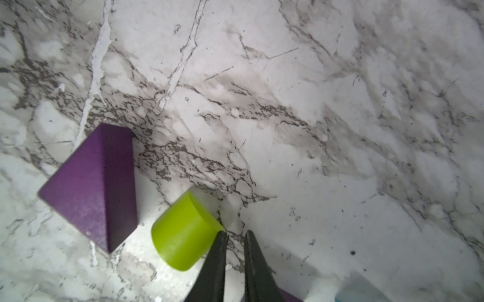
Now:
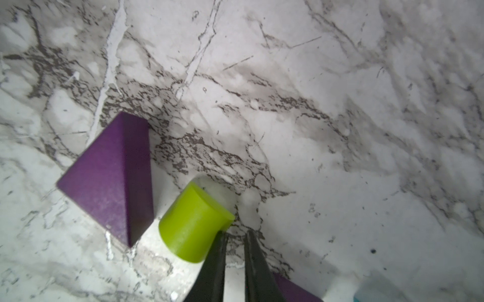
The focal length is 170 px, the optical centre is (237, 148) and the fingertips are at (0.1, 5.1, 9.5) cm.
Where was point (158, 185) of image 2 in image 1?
[142, 192]
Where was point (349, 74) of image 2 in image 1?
[326, 83]
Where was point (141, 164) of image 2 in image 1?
[124, 171]
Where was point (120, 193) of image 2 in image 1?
[100, 201]
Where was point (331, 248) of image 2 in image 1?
[312, 250]
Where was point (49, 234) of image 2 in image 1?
[33, 241]
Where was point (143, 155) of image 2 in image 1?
[127, 163]
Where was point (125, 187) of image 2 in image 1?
[104, 194]
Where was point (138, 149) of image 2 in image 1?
[121, 157]
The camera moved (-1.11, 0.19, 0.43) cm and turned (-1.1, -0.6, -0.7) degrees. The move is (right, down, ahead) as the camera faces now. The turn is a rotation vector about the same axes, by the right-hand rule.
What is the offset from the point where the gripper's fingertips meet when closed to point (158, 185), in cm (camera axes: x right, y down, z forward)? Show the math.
Same point in image 1: (142, 192)
Lens distortion: small
With the camera's turn undone = (142, 192) rotated by (1.1, 0.6, 0.7) degrees = (144, 187)
Shift in x = 144 - 158 = -14 px
Pixels from centre = 144 - 237 = -93 px
Depth = (focal length * move right - pixels from centre * move ahead) / shift = (170 * (-1.11) - (-93) * 0.43) / (-14) = (-188.7 - (-39.99)) / (-14) = -148.71 / (-14) = 10.6 cm
Right of the camera = (x - centre x) * depth / focal length = (158 - 237) * 10.6 / 170 = -4.9 cm
Down from the camera = (y - centre y) * depth / focal length = (185 - 148) * 10.6 / 170 = 2.3 cm
From the fingertips = (right, down, depth) - fingertips = (-4.9, 2.3, 10.6) - (0.1, 5.1, 9.5) = (-5.0, -2.8, 1.1) cm
Would closing now pinch that exact spot? no
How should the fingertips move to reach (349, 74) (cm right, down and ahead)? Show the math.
Same point in image 1: (326, 83)
Lens distortion: small
With the camera's turn undone = (326, 83) rotated by (1.1, 0.6, 0.7) degrees = (330, 80)
Shift in x = 330 - 349 = -19 px
Pixels from centre = 330 - 237 = 93 px
Depth = (focal length * move right - pixels from centre * move ahead) / shift = (170 * (-1.11) - 93 * 0.43) / (-19) = (-188.7 - 39.99) / (-19) = -228.69 / (-19) = 12.0 cm
Right of the camera ≈ 7.9 cm
Down from the camera ≈ -4.9 cm
From the fingertips = (right, down, depth) - fingertips = (7.9, -4.9, 12.0) - (0.1, 5.1, 9.5) = (7.8, -10.0, 2.5) cm
Would closing now pinch that exact spot? no
